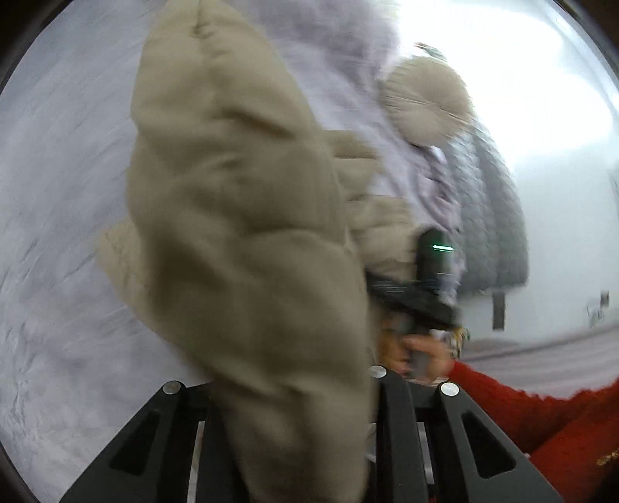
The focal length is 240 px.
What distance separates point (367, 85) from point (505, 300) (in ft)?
4.834

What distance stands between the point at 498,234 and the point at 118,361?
1.516m

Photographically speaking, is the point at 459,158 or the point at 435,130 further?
the point at 459,158

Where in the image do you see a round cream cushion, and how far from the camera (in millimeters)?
(426, 101), 645 millimeters

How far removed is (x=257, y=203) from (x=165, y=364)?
165mm

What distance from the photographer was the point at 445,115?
67.0 centimetres

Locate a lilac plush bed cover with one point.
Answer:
(58, 194)

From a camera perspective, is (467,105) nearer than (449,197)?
Yes

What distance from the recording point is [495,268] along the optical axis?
1.087 meters

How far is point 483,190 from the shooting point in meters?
1.027

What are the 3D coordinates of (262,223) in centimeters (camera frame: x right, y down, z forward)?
(-1.6, -1.4, 7.5)

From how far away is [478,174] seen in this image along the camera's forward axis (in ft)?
3.345

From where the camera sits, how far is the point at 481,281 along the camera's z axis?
115.3cm

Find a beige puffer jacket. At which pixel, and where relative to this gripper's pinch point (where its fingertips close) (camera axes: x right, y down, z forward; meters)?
(232,213), offset (-0.026, -0.052, -0.055)

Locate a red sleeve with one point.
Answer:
[522,406]

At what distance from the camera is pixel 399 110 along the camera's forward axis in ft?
2.256

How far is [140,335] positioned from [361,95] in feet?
2.468

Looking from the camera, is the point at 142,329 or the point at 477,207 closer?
the point at 142,329

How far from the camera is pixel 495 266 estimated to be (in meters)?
1.082

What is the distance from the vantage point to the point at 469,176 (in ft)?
3.425

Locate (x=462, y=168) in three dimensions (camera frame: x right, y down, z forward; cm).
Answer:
(83.2, -53.4, 105.0)

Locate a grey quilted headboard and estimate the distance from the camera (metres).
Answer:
(491, 217), 1.034 metres
